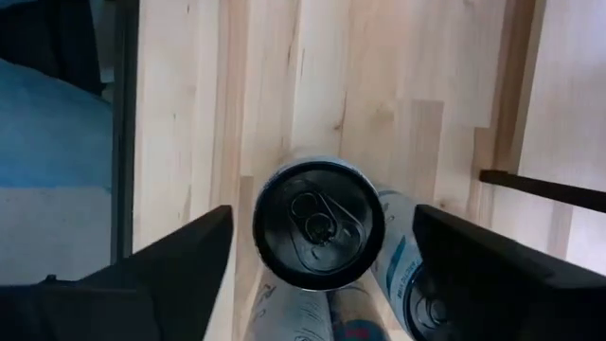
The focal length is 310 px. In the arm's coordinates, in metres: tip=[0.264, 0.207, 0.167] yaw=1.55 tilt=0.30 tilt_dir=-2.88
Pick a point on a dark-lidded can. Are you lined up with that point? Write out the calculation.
Dark-lidded can: pixel (318, 222)
Going straight down, the gripper lands at: (330, 210)
Offset right in the picture ≈ -0.005 m
Offset up in the picture ≈ -0.004 m
Picture right, in the arm's axes = (cos(yaw), sin(yaw)) = (cos(1.55), sin(1.55)) = (0.021, 1.000)
Picture up, in the arm's axes = (-sin(yaw), cos(yaw)) = (-1.000, 0.021)
Move = offset right * picture right + offset up * picture up = -0.005 * (0.021, 1.000) + (-0.004) * (-1.000, 0.021) = (0.004, -0.005) m
Target = tip + move = (0.264, 0.207) + (0.004, -0.005) = (0.268, 0.202) m
Length of the move = sqrt(0.004^2 + (-0.005)^2) = 0.006 m
Lined up (within 0.02 m)? 0.006 < 0.02, so yes
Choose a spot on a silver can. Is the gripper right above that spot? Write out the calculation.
Silver can: pixel (289, 314)
Going straight down, the gripper lands at: (330, 210)
Offset right in the picture ≈ -0.023 m
Offset up in the picture ≈ -0.069 m
Picture right, in the arm's axes = (cos(yaw), sin(yaw)) = (cos(1.55), sin(1.55)) = (0.021, 1.000)
Picture up, in the arm's axes = (-sin(yaw), cos(yaw)) = (-1.000, 0.021)
Move = offset right * picture right + offset up * picture up = -0.023 * (0.021, 1.000) + (-0.069) * (-1.000, 0.021) = (0.069, -0.024) m
Target = tip + move = (0.264, 0.207) + (0.069, -0.024) = (0.333, 0.183) m
Length of the move = sqrt(0.069^2 + (-0.024)^2) = 0.073 m
Lined up (within 0.02 m)? 0.073 >= 0.02, so no
